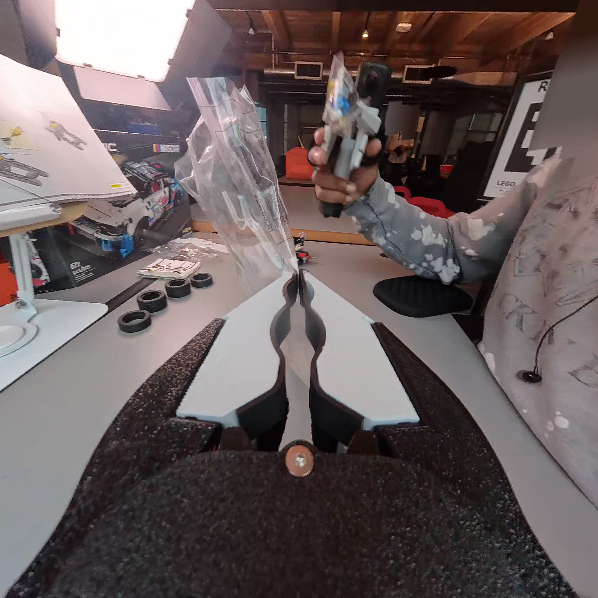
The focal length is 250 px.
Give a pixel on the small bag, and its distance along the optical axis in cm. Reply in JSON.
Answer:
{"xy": [338, 93], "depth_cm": 21.4}

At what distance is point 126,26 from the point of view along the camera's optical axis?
18.73 inches

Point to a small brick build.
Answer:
(302, 255)

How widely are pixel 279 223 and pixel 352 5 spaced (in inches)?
169.12

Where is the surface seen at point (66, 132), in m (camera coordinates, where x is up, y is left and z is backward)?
(0.254, 0.356, -0.384)

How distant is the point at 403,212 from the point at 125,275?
22.35 inches

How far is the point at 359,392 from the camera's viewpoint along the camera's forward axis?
70 millimetres

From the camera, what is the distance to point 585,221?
0.861ft

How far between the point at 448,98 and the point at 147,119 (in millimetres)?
6337

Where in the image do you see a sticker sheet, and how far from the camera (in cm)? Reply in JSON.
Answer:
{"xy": [169, 268], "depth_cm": 54.9}

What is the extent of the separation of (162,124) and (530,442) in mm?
889

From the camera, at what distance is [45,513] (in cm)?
18.7

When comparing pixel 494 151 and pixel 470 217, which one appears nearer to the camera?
pixel 470 217

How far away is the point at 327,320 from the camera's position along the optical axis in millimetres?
96

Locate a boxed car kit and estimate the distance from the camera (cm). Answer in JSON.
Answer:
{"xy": [106, 223], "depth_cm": 51.2}

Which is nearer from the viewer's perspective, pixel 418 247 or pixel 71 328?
pixel 71 328

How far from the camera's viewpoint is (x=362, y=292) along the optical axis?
0.513 m

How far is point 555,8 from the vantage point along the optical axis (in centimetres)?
268.9

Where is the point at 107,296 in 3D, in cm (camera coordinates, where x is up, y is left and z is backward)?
(0.5, 34.9, -45.7)

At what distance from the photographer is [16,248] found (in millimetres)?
338

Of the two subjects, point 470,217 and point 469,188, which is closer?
point 470,217

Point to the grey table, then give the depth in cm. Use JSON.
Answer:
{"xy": [97, 372], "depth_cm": 30.5}
